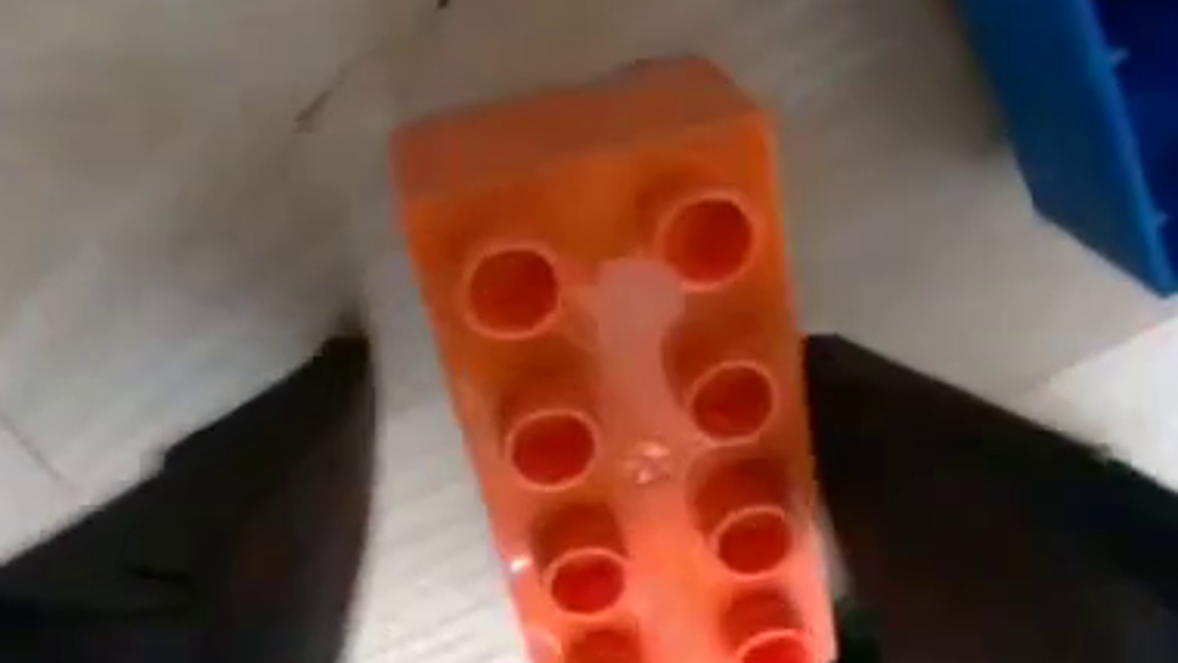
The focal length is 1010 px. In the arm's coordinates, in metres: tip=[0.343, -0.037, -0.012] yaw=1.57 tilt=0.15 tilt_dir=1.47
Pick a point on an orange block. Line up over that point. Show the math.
Orange block: at (593, 215)
Where the gripper would land: (585, 369)
Error right in the picture ~ -0.006 m
Error up in the picture ~ 0.028 m
Picture right, in the arm's axes = (cos(yaw), sin(yaw)) = (cos(1.57), sin(1.57)) = (0.001, 1.000)
Picture up, in the arm's axes = (-sin(yaw), cos(yaw)) = (-1.000, 0.001)
Move = error right * picture right + error up * picture up = -0.006 * (0.001, 1.000) + 0.028 * (-1.000, 0.001) = (-0.028, -0.006) m
New position = tip + move = (0.343, -0.037) + (-0.028, -0.006) = (0.315, -0.043) m
Distance to move = sqrt((-0.028)**2 + (-0.006)**2) = 0.029 m
Lined up to begin with (within 0.02 m)? 0.029 >= 0.02, so no
